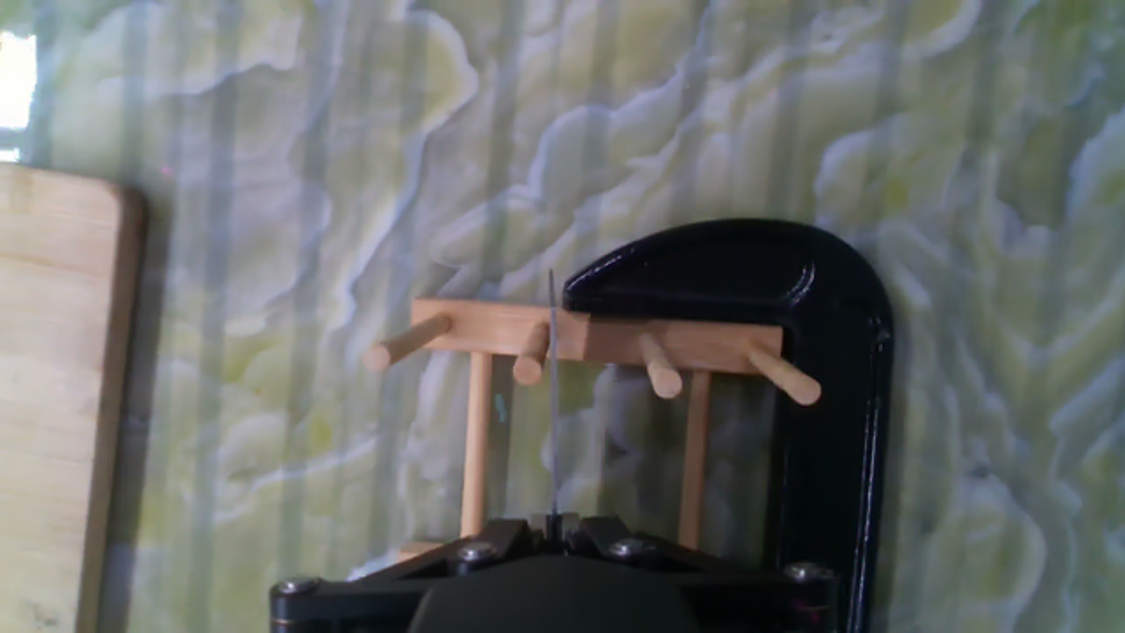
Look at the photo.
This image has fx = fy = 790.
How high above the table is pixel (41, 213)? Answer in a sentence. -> It's 1.6 cm up.
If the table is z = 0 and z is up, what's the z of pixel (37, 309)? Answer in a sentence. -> It's 1.6 cm up.
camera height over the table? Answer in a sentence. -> It's 34.4 cm up.
